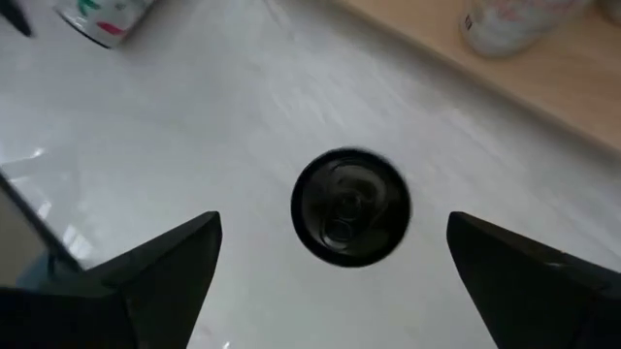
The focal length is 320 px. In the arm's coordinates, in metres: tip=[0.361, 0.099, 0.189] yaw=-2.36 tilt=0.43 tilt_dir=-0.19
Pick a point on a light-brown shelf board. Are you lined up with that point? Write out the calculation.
Light-brown shelf board: at (559, 78)
Where the gripper would land: (351, 214)
Gap right in the picture ≈ 0.133 m
Gap up in the picture ≈ 0.087 m
Picture right, in the arm's axes = (cos(yaw), sin(yaw)) = (cos(-2.36), sin(-2.36)) = (-0.710, -0.704)
Picture up, in the arm's axes = (-sin(yaw), cos(yaw)) = (0.704, -0.710)
Move = gap right · picture right + gap up · picture up = 0.133 · (-0.710, -0.704) + 0.087 · (0.704, -0.710) = (-0.033, -0.155) m
New position = tip + move = (0.361, 0.099) + (-0.033, -0.155) = (0.328, -0.056) m
Distance to move = √((-0.033)² + (-0.155)²) = 0.158 m
Lined up (within 0.02 m)? 0.158 ≥ 0.02, so no
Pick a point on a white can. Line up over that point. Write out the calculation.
White can: at (503, 24)
Where the gripper would land: (351, 214)
Gap right in the picture ≈ 0.083 m
Gap up in the picture ≈ 0.109 m
Picture right, in the arm's axes = (cos(yaw), sin(yaw)) = (cos(-2.36), sin(-2.36)) = (-0.710, -0.704)
Picture up, in the arm's axes = (-sin(yaw), cos(yaw)) = (0.704, -0.710)
Move = gap right · picture right + gap up · picture up = 0.083 · (-0.710, -0.704) + 0.109 · (0.704, -0.710) = (0.018, -0.136) m
New position = tip + move = (0.361, 0.099) + (0.018, -0.136) = (0.379, -0.037) m
Distance to move = √(0.018² + (-0.136)²) = 0.137 m
Already lined up (within 0.02 m)? 0.137 ≥ 0.02, so no
